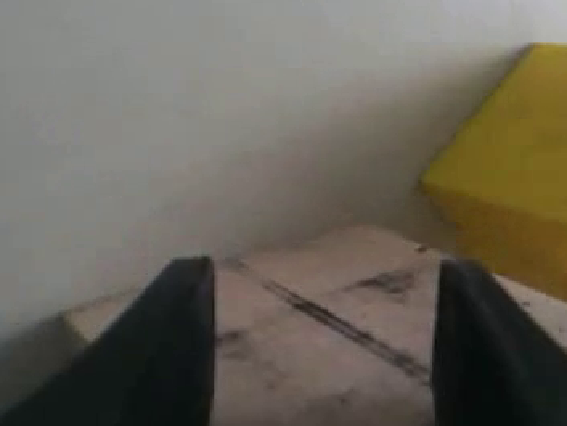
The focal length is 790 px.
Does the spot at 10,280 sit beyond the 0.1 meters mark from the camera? yes
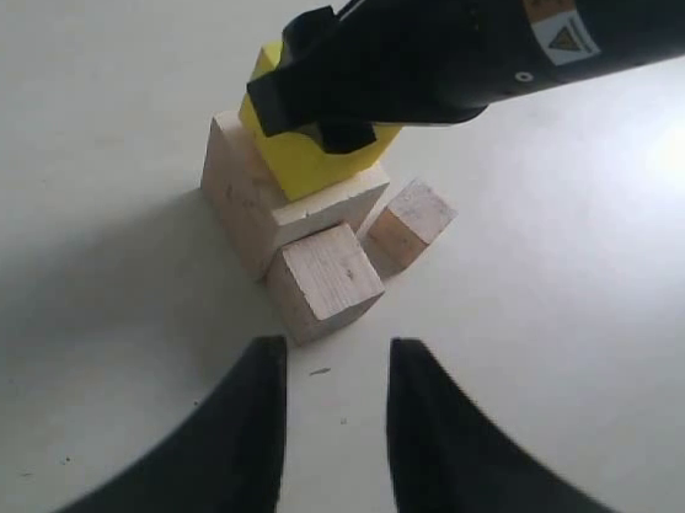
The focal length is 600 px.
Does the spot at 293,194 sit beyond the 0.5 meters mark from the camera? no
